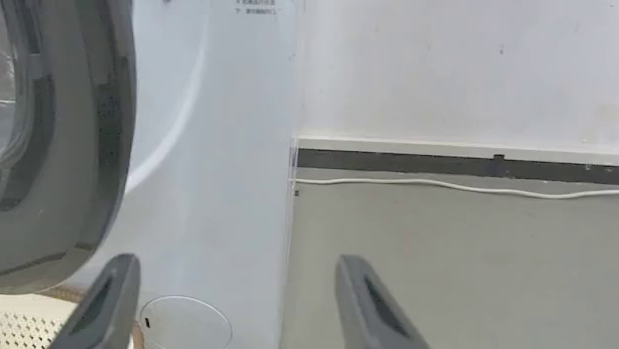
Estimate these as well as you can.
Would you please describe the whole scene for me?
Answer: A white front-loading machine with its round, dark-rimmed door open stands on the left, with part of a perforated cream basket below the door. To the right are a plain grey floor and a white wall with a dark strip along its base. Two grey gripper fingers reach in from the bottom edge.
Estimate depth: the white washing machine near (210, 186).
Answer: 17.8 inches
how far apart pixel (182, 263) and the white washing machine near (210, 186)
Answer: 4.2 inches
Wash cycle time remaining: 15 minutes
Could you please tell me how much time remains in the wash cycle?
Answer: 15 minutes.
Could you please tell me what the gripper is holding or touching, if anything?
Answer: The gripper does not appear to be holding anything, as the space between its fingers is empty.
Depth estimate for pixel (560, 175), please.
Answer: 41.4 inches
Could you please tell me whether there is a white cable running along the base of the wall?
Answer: Yes, there is.
